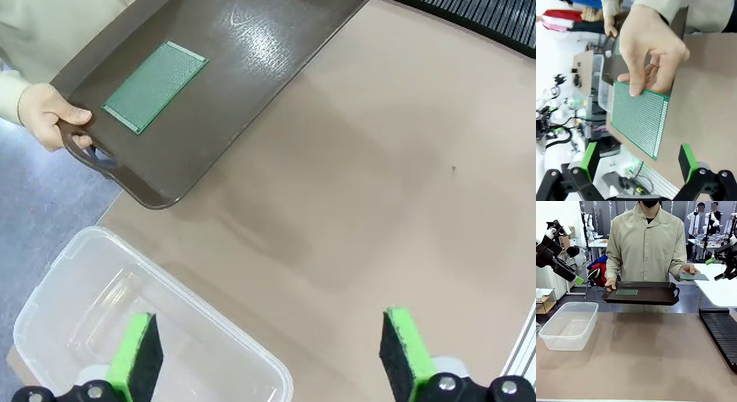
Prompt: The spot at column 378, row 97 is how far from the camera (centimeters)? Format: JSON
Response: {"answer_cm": 62.5}

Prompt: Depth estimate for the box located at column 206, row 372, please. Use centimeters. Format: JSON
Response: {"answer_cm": 50.4}

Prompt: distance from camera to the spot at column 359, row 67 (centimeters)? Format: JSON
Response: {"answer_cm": 65.2}

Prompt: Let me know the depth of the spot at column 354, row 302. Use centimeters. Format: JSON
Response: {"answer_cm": 51.0}

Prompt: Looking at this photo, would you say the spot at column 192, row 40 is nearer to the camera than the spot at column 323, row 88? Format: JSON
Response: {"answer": true}

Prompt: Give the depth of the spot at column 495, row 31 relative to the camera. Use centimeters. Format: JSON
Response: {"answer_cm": 61.7}

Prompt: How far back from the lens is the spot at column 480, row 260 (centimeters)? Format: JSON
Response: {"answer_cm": 50.2}

